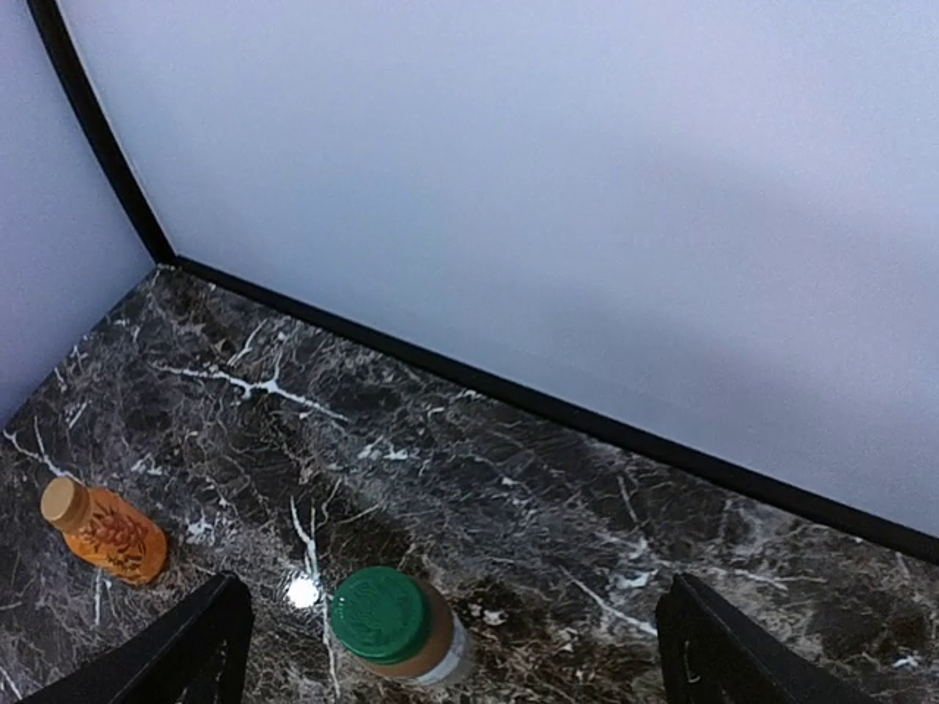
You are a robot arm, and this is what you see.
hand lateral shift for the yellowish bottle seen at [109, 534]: Left by 26.6 centimeters.
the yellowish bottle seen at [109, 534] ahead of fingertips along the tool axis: 15.2 centimeters.
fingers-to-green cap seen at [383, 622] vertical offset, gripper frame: Down by 8.4 centimeters.
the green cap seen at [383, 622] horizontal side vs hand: Left.
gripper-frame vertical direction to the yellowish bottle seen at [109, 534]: Down.
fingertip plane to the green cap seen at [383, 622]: 5.1 centimeters.
